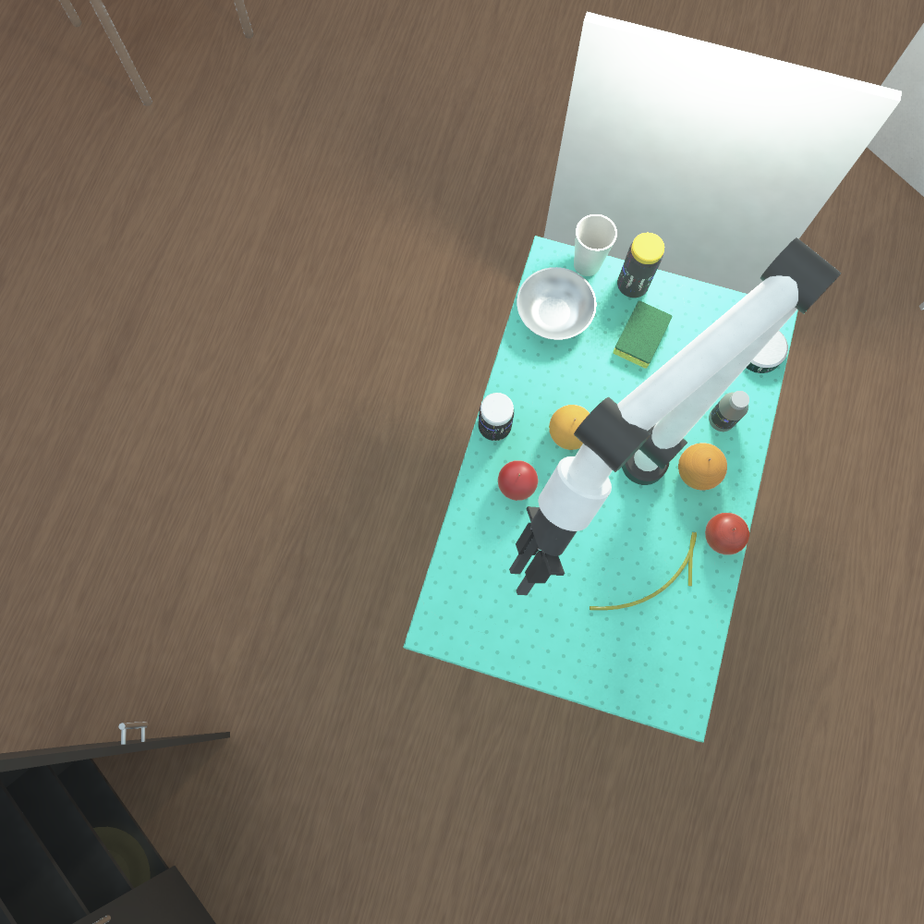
What's the camera depth reading for the cup near (593, 237), in feet? Roughly is fine.
5

In this picture, how far from the camera is the bowl near (556, 303), in feet? Roughly is fine.
5

I'd like the distance from the camera to the jar near (640, 264). (in feet) Roughly is fine.
5

Is the spot at (804, 89) nearer to the point the photo was taken from than the spot at (463, 311)? (yes/no)
Yes.

How far does the camera sit from the bottle near (729, 410), in feet? Roughly is fine.
5

I want to know how far the jar near (640, 264) is from the bottle near (729, 410). (in feet) Roughly is fine.
1

What is the distance between the camera and the spot at (561, 407), in feet? Roughly is fine.
5

Measure how far the spot at (463, 311) and the cup near (593, 237) are from each other. (in feet) Roughly is fine.
3

